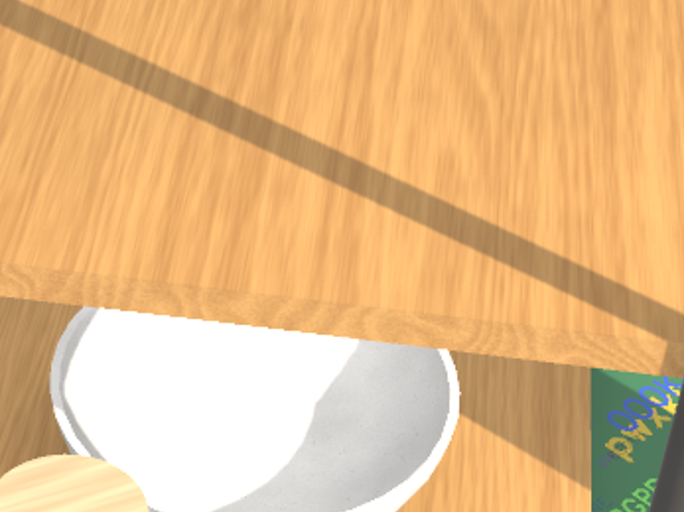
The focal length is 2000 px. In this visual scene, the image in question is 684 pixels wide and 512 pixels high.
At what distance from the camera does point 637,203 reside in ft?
1.670

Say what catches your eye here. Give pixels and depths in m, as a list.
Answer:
- bowl (253, 426): 0.683 m

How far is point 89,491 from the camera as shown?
0.361 metres

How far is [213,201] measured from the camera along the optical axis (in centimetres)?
49.7

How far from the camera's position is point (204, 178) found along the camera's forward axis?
50.4cm

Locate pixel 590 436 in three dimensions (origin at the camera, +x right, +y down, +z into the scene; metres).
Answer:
(0.086, 0.062, 0.699)

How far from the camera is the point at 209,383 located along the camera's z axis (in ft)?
2.284

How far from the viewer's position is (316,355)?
70.0cm

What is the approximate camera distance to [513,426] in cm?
70.0

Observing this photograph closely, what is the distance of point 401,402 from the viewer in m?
0.679
